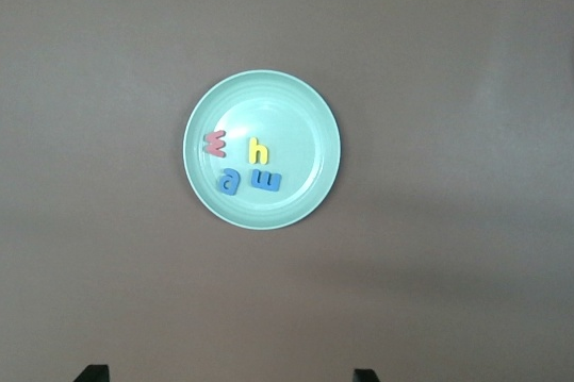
need width of the green plate at (310,133)
Use centimeters. Just the number.
Answer:
20.0
How far is the green plate at (310,133) from where the picture was taken in centimeters? Just the number.
Answer:
53.3
